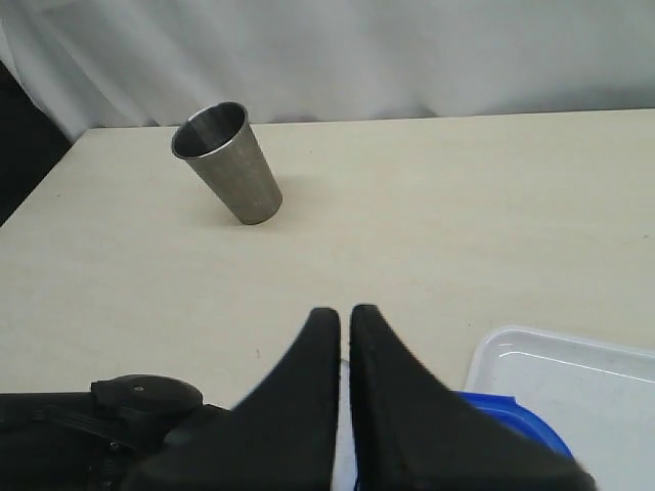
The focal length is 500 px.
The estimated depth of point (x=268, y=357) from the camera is 433 mm.
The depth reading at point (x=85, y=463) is 224 mm.
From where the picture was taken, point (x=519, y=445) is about 62 mm away.
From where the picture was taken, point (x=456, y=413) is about 72 mm away.
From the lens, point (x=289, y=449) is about 60 mm away.
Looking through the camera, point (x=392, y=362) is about 87 mm away.
